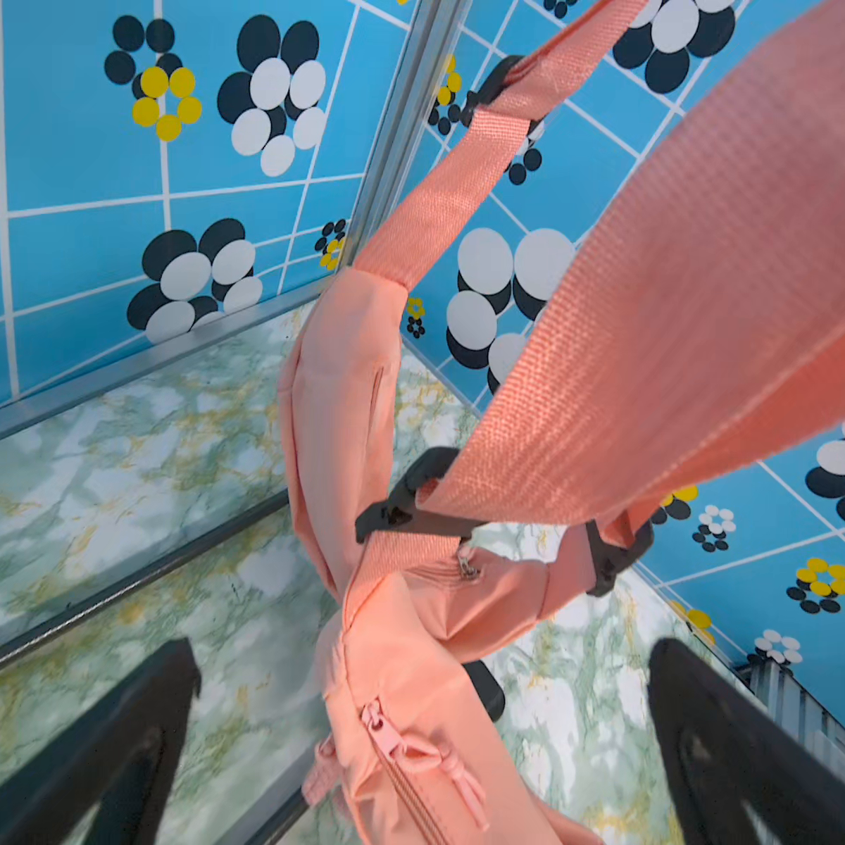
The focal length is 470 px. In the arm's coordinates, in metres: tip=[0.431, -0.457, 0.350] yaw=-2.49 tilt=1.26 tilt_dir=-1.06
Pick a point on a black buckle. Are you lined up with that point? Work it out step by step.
Black buckle: pixel (612, 558)
Spot straight below the gripper: (219, 812)
Offset right in the picture ≈ 0.140 m
Offset up in the picture ≈ 0.079 m
Picture right, in the arm's axes = (cos(yaw), sin(yaw)) = (cos(-2.49), sin(-2.49)) = (-0.795, -0.606)
Picture up, in the arm's axes = (-sin(yaw), cos(yaw)) = (0.606, -0.795)
Move = offset right · picture right + offset up · picture up = 0.140 · (-0.795, -0.606) + 0.079 · (0.606, -0.795) = (-0.063, -0.148) m
Target = tip + move = (0.431, -0.457) + (-0.063, -0.148) = (0.368, -0.605) m
Distance to move = √((-0.063)² + (-0.148)²) = 0.161 m
Lined up (within 0.02 m)? 0.161 ≥ 0.02, so no
